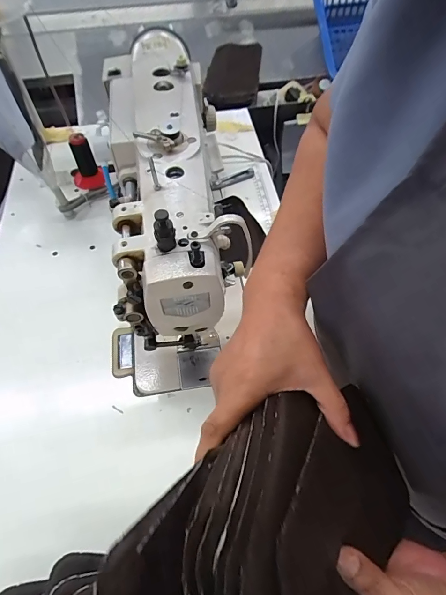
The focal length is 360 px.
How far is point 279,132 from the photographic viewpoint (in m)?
0.950

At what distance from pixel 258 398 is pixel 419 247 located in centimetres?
14.5

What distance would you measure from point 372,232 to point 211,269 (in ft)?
0.528

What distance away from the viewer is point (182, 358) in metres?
0.530

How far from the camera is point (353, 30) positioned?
1.089 m

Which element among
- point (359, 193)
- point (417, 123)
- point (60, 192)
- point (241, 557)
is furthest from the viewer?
point (60, 192)

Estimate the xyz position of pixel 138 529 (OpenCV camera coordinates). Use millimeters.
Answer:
(-42, 117, 184)

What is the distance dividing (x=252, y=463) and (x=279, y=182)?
0.977 metres

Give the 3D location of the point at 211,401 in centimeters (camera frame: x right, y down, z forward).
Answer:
(-1.6, 14.1, 49.3)

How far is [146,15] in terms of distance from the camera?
103.2 centimetres

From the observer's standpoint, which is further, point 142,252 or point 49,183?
point 49,183

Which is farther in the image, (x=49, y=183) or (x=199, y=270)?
(x=49, y=183)

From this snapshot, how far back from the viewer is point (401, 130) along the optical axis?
0.665 ft

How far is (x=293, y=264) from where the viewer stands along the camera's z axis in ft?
0.994

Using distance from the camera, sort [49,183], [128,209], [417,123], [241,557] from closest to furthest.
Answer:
[241,557] → [417,123] → [128,209] → [49,183]

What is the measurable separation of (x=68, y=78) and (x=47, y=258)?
2.253ft

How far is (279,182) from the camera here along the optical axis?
1.065 metres

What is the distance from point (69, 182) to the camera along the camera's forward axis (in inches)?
29.49

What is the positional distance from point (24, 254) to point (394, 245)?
0.618m

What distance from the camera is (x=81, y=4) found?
1.111m

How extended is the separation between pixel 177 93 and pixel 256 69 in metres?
0.609

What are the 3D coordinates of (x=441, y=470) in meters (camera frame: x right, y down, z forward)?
(0.144, 0.114, 0.240)

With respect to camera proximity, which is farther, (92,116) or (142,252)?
(92,116)
